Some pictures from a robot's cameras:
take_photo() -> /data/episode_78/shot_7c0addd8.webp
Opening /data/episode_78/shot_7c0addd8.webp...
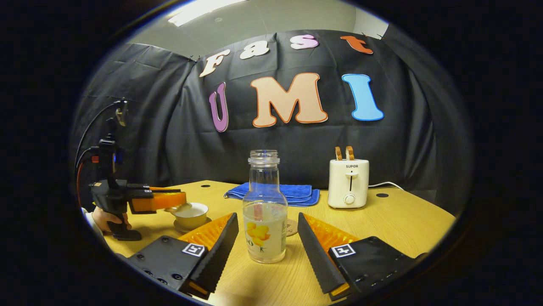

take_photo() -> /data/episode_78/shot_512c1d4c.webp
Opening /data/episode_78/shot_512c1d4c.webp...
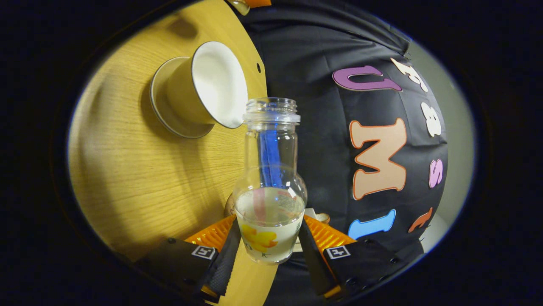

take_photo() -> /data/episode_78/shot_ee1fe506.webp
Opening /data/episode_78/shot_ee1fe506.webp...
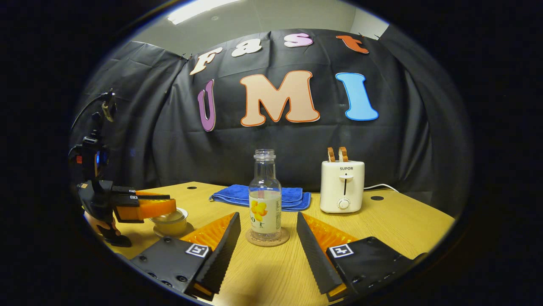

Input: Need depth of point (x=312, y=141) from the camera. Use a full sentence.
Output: The picture puts point (x=312, y=141) at a depth of 0.580 metres.
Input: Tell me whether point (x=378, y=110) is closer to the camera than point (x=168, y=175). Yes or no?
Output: Yes
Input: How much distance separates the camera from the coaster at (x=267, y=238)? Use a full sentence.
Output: The coaster at (x=267, y=238) lies at roughly 0.225 metres from the camera.
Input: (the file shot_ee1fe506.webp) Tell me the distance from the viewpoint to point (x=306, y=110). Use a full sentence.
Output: Point (x=306, y=110) lies at roughly 0.570 metres from the camera.
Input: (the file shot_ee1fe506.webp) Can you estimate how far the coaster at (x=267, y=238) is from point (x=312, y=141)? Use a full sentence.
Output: Measured in 3D, the distance from point (x=312, y=141) to the coaster at (x=267, y=238) is 0.478 metres.
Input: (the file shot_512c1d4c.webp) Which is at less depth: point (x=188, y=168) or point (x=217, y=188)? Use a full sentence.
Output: Out of point (x=188, y=168) and point (x=217, y=188), closest to the camera is point (x=188, y=168).
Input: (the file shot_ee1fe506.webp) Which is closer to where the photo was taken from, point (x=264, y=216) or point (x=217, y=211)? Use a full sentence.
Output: Between point (x=264, y=216) and point (x=217, y=211), the lens is nearest to point (x=264, y=216).
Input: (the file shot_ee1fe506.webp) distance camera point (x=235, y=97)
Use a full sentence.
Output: From where the picture was taken, point (x=235, y=97) is about 0.681 metres away.
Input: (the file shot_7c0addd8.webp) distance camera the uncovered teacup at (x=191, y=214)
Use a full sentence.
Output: The uncovered teacup at (x=191, y=214) appears at a camera distance of 0.237 metres.
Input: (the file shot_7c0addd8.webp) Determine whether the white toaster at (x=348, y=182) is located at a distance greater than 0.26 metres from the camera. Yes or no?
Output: Yes
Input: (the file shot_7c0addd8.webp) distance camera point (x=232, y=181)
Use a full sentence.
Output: Point (x=232, y=181) is at a depth of 0.827 metres.
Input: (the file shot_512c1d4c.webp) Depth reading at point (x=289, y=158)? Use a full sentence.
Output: In camera coordinates, point (x=289, y=158) has a depth of 0.096 metres.
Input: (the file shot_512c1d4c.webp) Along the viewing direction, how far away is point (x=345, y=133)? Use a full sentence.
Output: The distance from the camera to point (x=345, y=133) comes out to 0.527 metres.
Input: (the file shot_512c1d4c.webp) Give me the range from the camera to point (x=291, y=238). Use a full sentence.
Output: The estimated depth of point (x=291, y=238) from the camera is 0.105 metres.
